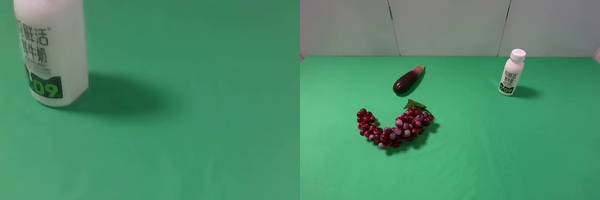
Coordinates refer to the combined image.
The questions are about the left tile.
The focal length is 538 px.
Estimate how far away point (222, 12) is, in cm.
61.0
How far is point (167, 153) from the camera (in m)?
0.467
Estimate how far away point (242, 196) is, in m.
0.436
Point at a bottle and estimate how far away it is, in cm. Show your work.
Position in the image: (49, 26)
Edge pixels: (17, 23), (83, 18)
Span in the image = √((83 − 17)² + (23 − 18)²) = 66 px
Actual span ≈ 5.5 cm
Depth = focal length × actual span / span in the image = 538 × 5.5 / 66 = 44.8 cm
